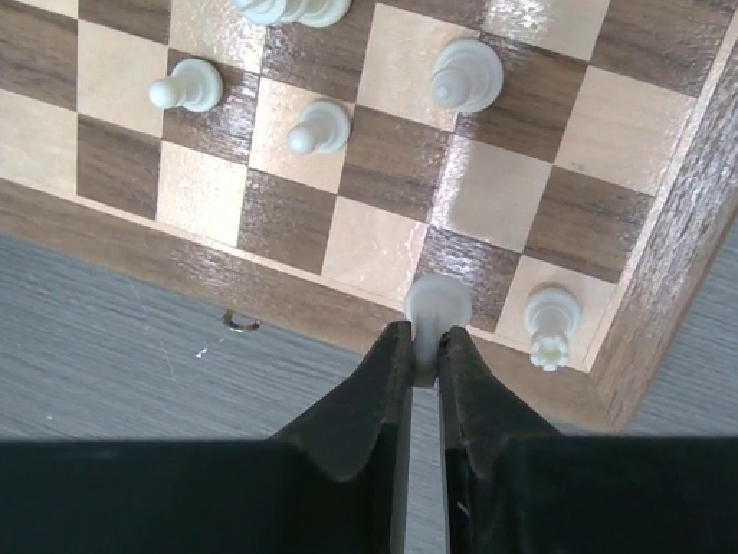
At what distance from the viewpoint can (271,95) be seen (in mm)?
192

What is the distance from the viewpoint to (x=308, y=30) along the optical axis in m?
0.181

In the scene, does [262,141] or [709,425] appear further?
[709,425]

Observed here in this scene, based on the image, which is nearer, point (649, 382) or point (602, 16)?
point (602, 16)

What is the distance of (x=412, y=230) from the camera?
197 mm

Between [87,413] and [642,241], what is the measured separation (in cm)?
26.1

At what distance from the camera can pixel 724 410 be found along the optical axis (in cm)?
21.7

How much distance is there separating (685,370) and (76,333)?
255 millimetres

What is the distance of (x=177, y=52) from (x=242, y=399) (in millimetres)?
148

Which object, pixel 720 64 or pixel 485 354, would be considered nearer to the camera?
pixel 720 64

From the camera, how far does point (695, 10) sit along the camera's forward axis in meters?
0.149

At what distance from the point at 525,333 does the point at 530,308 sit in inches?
0.54

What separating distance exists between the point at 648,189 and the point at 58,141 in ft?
0.632

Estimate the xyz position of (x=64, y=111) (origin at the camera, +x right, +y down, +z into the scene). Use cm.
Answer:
(-10.0, -5.5, 21.6)

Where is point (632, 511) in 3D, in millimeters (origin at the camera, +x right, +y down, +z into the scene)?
(13, 12, 30)

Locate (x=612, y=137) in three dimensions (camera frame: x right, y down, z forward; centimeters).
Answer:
(6.9, -3.9, 16.8)

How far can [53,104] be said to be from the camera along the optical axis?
21.6 centimetres

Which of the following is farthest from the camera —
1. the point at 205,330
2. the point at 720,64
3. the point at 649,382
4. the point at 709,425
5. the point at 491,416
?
the point at 205,330

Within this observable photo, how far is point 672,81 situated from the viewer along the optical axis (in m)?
0.157

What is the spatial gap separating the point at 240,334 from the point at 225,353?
0.50 inches

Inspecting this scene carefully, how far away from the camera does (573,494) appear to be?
0.031 m

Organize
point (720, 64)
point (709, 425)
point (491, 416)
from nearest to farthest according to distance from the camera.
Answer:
point (491, 416)
point (720, 64)
point (709, 425)

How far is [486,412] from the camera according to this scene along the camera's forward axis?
0.088 m
